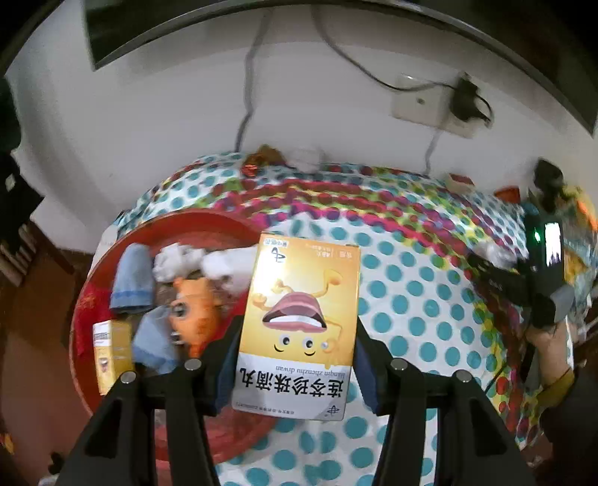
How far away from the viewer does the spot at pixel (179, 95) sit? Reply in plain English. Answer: Looking through the camera, the spot at pixel (179, 95) is about 32.8 cm away.
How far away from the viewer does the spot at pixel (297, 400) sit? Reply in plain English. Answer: Looking through the camera, the spot at pixel (297, 400) is about 8.4 cm away.
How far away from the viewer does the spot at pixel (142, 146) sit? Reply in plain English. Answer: Looking through the camera, the spot at pixel (142, 146) is about 42.8 cm away.
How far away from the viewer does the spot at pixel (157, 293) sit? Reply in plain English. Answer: Looking through the camera, the spot at pixel (157, 293) is about 27.5 cm away.
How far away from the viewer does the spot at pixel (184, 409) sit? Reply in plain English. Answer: Looking through the camera, the spot at pixel (184, 409) is about 5.0 cm away.
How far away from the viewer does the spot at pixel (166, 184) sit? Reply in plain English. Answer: Looking through the camera, the spot at pixel (166, 184) is about 39.5 cm away.
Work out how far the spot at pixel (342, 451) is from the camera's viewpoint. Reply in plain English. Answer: From the viewpoint of this photo, the spot at pixel (342, 451) is 16.3 cm away.
